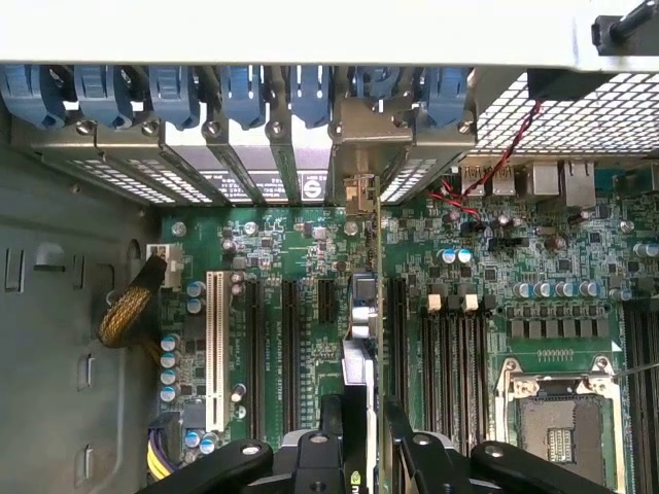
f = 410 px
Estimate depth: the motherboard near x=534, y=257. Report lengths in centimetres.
24.2
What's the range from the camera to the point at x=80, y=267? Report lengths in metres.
0.168
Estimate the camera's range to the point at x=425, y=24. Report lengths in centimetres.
9.0
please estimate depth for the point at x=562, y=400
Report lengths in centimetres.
23.4
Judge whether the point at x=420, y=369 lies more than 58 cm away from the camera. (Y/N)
N.
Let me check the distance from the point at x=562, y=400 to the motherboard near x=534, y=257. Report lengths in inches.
3.3
